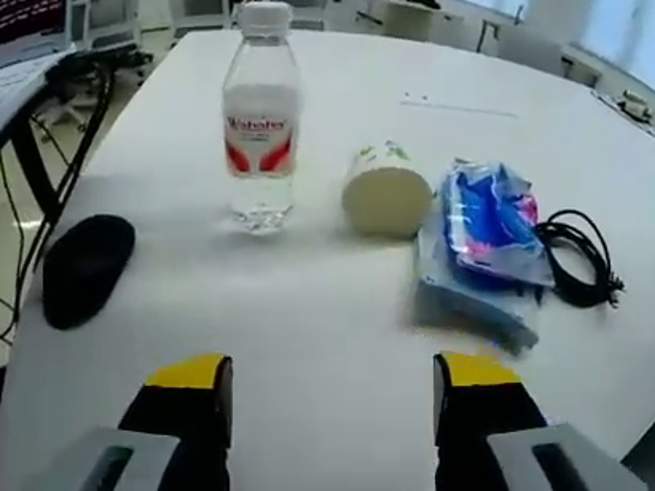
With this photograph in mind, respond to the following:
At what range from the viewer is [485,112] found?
1.822ft

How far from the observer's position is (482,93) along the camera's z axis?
0.65 metres

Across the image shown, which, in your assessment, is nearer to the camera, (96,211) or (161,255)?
(161,255)

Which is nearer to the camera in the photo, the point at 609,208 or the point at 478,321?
the point at 478,321

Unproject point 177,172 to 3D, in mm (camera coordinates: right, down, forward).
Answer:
(-157, -73, 322)

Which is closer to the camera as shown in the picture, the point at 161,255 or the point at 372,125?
the point at 161,255

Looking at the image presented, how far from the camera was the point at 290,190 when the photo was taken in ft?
0.85

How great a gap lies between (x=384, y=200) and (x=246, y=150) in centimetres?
11.7

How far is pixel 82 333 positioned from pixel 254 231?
16.1cm

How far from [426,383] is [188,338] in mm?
155

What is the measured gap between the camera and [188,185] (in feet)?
1.01

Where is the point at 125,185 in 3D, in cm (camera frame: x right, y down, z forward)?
(-20.8, -5.6, 29.7)

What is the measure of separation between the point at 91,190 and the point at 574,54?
3.27 metres

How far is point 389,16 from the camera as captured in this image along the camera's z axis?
3102mm

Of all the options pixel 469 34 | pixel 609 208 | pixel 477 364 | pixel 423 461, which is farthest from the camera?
pixel 469 34

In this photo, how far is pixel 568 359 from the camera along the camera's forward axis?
20.9cm

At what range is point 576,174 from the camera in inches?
17.10

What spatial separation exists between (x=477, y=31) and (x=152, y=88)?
3.66 meters

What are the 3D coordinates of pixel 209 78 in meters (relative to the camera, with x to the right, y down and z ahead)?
(-0.214, -0.292, 0.523)

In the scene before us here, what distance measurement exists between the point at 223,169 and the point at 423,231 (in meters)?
0.21

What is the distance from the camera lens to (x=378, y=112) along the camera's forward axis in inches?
18.86

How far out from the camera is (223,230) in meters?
0.27

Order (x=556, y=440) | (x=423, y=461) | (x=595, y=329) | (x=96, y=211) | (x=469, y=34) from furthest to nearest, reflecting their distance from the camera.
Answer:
(x=469, y=34) → (x=96, y=211) → (x=595, y=329) → (x=423, y=461) → (x=556, y=440)
